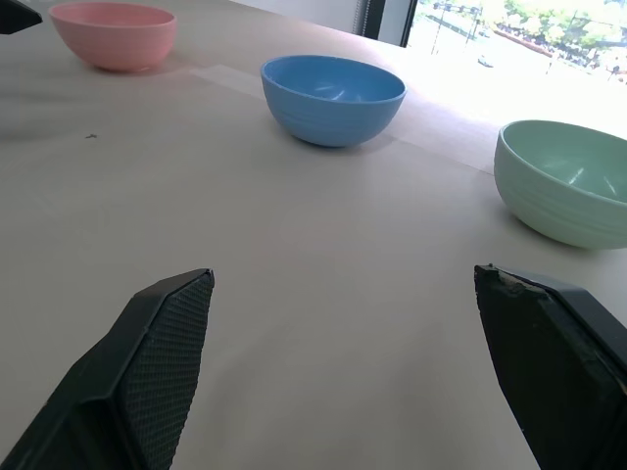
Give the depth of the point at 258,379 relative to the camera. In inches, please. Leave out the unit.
6.1
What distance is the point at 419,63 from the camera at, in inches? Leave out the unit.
25.3
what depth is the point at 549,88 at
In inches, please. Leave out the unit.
24.0
